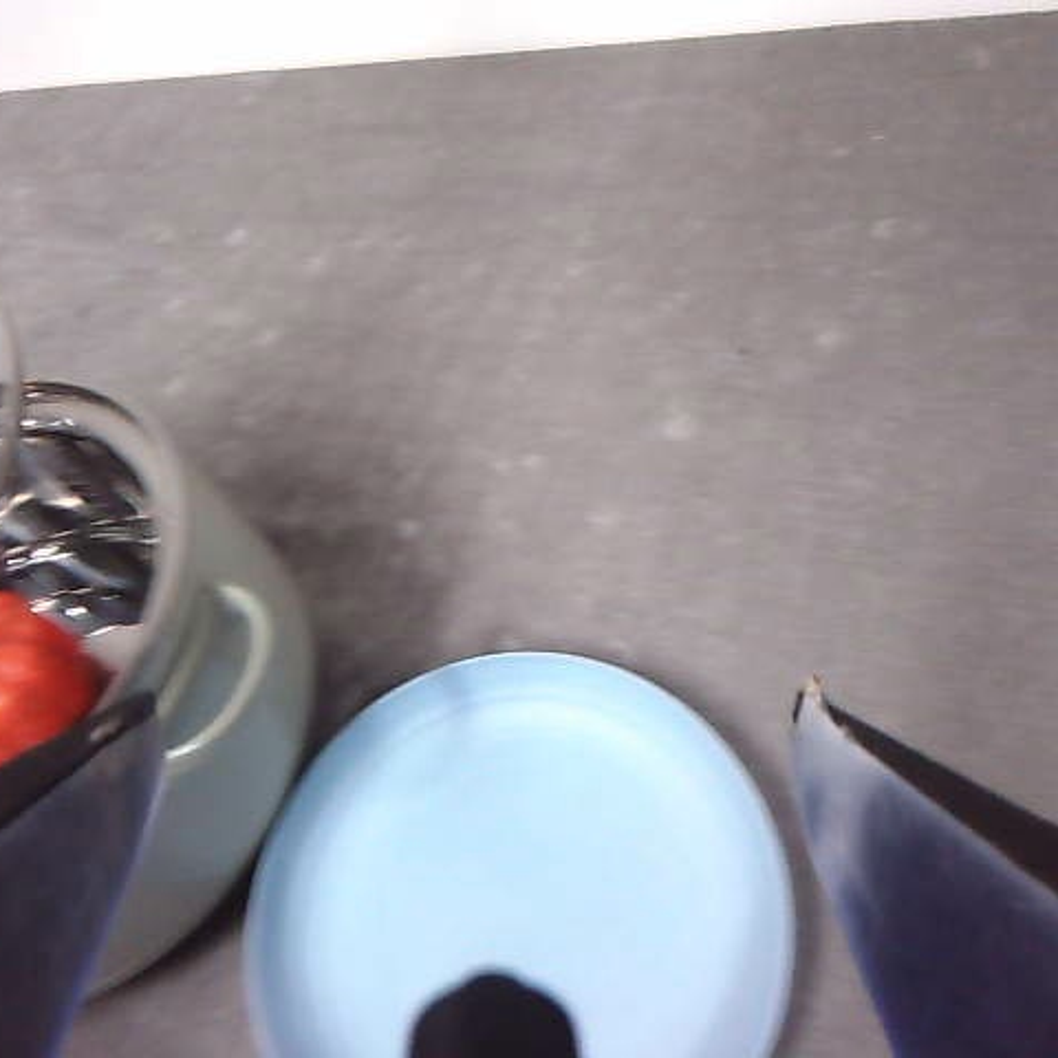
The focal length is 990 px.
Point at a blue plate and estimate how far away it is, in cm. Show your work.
Pixel: (468, 869)
Edges: (519, 653), (519, 979)
Apparent size = 979 - 653 = 326 px
Physical size ~ 12.3 cm
Depth = focal length * physical size / apparent size = 990 * 12.3 / 326 = 37.4 cm
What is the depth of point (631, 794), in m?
0.384
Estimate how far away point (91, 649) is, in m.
0.482
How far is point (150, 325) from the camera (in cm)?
65.6
